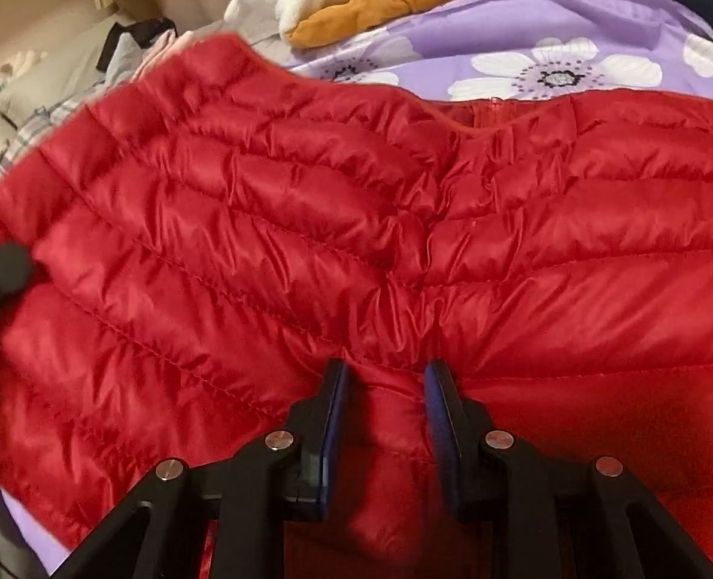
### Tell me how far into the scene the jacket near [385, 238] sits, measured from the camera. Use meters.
0.130 m

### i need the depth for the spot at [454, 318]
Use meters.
0.114 m

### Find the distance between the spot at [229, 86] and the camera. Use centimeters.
17.2 cm

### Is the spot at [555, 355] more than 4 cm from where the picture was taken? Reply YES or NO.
YES

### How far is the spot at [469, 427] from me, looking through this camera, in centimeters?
8.1 cm

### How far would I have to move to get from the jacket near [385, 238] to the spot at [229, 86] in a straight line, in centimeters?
13.0 cm

